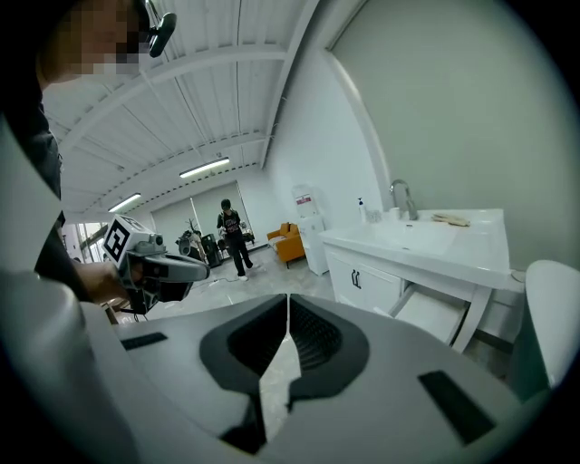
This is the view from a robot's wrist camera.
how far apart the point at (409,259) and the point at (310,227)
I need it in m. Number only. 1.5
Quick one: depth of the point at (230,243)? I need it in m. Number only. 2.3
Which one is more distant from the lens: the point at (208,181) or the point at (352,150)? point at (208,181)
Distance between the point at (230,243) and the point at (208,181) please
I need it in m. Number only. 2.8
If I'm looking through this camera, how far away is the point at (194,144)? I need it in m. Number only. 2.2
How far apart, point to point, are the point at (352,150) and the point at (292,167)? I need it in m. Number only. 1.5
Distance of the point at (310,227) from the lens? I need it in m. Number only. 1.8
